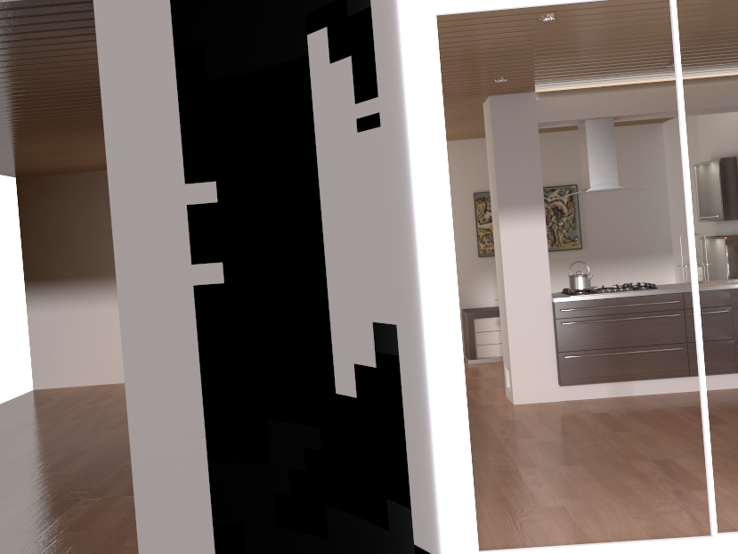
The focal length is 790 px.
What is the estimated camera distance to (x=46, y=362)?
9951 millimetres

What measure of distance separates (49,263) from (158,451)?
7.16 metres

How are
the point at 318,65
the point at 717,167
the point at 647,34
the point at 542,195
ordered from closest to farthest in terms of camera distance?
the point at 318,65 → the point at 647,34 → the point at 542,195 → the point at 717,167

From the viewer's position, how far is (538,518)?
4.17 meters

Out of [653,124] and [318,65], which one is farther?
[653,124]

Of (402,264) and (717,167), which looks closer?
(402,264)

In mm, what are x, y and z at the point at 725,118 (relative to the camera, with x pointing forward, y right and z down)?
(7721, 3467, -1538)

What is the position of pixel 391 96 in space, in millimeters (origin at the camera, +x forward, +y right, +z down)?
(3444, 97, -791)

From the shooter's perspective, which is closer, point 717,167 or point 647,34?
point 647,34

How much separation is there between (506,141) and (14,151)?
15.8 ft

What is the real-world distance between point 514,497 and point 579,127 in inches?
150

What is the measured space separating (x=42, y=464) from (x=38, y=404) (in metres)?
2.97

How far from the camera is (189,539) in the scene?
139 inches

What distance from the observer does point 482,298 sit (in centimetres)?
987

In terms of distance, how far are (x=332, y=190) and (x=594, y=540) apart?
2.08 meters

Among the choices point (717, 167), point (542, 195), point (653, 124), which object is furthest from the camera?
point (653, 124)

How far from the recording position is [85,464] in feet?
19.7

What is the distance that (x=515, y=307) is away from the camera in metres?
6.93

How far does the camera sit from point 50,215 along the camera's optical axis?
32.4 feet

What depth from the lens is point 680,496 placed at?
14.3 ft

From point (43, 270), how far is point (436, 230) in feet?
25.6

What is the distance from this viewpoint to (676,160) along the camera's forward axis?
31.0ft

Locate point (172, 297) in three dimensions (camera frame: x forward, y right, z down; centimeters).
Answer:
(349, -87, 9)
